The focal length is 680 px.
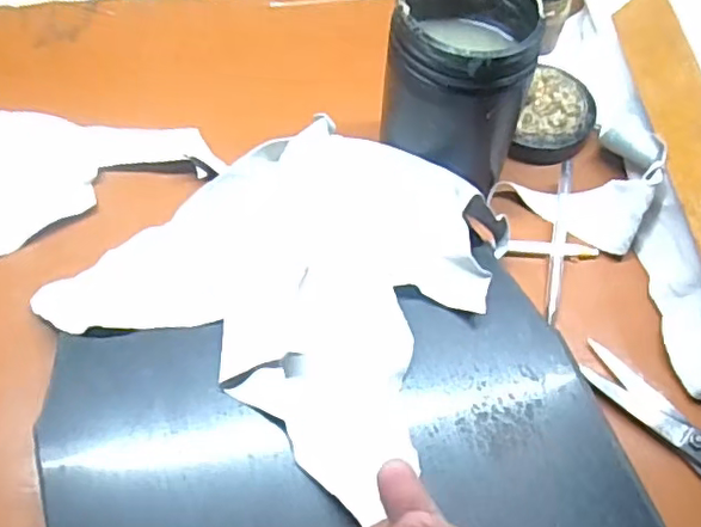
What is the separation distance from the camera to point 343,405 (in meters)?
0.395

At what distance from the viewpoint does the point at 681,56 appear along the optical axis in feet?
1.589

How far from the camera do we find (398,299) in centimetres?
42.4

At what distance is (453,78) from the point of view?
0.407 m

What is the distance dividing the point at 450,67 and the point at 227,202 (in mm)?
174

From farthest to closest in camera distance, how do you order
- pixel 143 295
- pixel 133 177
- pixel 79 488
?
pixel 133 177, pixel 143 295, pixel 79 488

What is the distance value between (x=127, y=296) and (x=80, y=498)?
12.7 centimetres

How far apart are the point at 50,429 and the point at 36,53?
0.330 metres

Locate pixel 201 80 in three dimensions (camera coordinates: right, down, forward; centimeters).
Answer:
(-11.8, -14.5, 56.8)

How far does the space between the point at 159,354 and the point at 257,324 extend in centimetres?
6.2

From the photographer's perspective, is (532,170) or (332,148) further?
(532,170)

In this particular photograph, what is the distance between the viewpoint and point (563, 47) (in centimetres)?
59.6

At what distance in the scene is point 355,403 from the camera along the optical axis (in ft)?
1.300

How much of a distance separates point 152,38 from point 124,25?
0.091ft

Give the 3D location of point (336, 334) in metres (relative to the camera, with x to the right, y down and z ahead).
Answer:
(-0.008, 0.043, 0.410)

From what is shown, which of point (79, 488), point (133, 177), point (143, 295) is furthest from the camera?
point (133, 177)

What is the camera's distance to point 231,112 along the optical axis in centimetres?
55.4

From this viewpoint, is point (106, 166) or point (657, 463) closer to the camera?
point (657, 463)

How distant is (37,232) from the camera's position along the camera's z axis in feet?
1.560

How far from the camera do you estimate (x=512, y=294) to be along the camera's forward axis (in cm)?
44.6

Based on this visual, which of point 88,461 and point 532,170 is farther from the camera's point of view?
point 532,170

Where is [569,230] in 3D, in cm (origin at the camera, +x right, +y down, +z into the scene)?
(15.9, -2.4, 48.7)

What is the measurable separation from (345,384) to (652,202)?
0.254 metres
